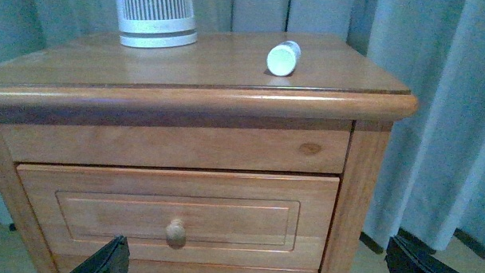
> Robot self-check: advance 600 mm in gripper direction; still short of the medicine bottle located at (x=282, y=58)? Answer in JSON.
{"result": false}
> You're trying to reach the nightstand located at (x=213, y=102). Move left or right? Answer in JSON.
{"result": "left"}
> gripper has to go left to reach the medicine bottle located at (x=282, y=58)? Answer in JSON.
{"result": false}
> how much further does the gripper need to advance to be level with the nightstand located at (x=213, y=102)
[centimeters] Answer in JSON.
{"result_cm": 22.1}
